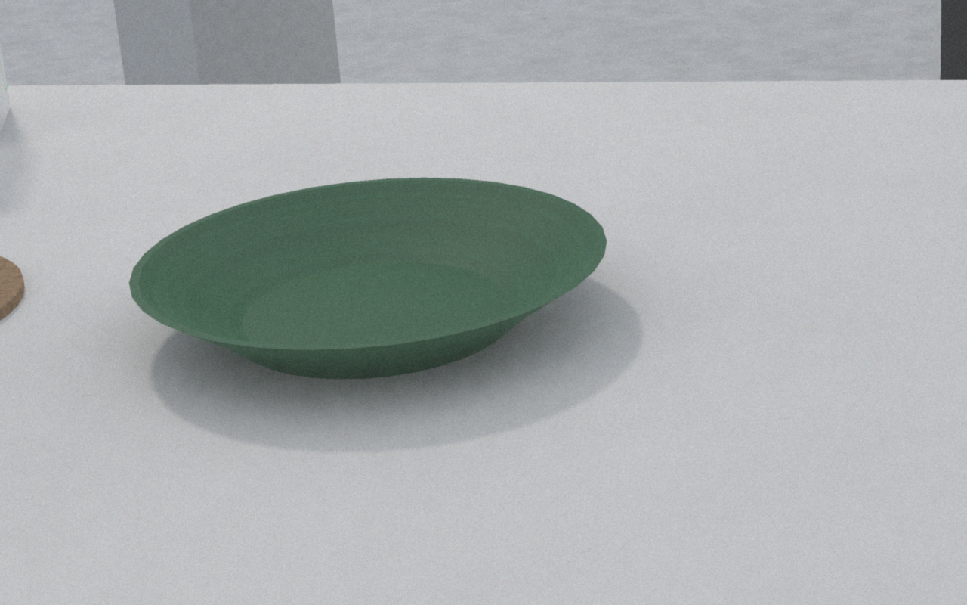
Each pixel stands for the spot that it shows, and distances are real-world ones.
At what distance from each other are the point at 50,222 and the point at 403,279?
6.75 inches

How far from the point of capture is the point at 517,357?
2.113 ft

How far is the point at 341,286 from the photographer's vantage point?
700mm

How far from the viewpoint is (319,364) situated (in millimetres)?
623

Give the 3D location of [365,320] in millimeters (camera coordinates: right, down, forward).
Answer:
(-38, 6, 671)

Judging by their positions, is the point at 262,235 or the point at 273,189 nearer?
the point at 262,235

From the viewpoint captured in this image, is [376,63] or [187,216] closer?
[187,216]

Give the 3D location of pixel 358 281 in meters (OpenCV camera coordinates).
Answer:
(-0.043, -0.007, 0.704)

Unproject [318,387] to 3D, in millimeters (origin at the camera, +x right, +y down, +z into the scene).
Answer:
(-51, 26, 634)

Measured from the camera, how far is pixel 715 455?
57.1 centimetres

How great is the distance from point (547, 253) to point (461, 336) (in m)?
0.085

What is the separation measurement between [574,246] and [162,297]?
0.443 feet

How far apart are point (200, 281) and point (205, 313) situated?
21 mm

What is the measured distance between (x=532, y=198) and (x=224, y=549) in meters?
0.219

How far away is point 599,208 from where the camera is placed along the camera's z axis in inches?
30.22

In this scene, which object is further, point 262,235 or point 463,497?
point 262,235

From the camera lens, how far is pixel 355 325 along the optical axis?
0.667 meters

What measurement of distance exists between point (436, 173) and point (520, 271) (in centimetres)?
13.9

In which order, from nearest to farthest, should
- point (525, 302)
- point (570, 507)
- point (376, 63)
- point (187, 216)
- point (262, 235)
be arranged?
point (570, 507) < point (525, 302) < point (262, 235) < point (187, 216) < point (376, 63)

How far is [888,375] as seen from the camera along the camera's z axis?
0.611 metres

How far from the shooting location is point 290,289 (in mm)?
702

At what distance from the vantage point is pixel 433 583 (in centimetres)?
51.6

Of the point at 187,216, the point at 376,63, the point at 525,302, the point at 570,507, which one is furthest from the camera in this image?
the point at 376,63
